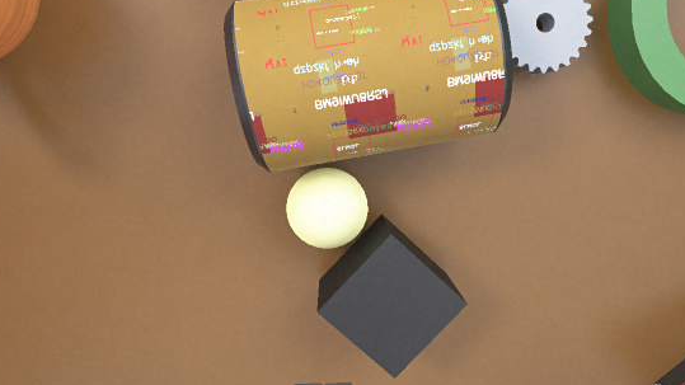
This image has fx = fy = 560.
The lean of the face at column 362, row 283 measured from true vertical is 90 deg.
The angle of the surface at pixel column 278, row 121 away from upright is 66 deg.
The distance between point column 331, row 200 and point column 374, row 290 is 5 cm.
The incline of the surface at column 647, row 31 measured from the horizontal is 0 deg.
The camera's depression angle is 81 deg.
